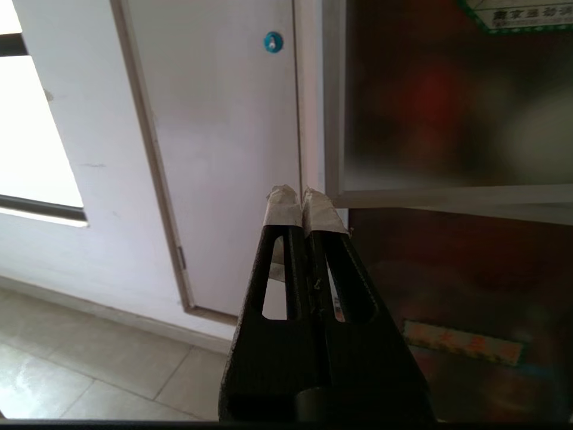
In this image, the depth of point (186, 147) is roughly 122 centimeters.
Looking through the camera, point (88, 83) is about 120 centimeters away.
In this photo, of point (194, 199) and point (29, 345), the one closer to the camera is point (194, 199).
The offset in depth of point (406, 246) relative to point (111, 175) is -50 centimeters.
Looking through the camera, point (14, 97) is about 147 centimeters away.
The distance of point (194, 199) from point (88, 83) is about 50 centimeters.
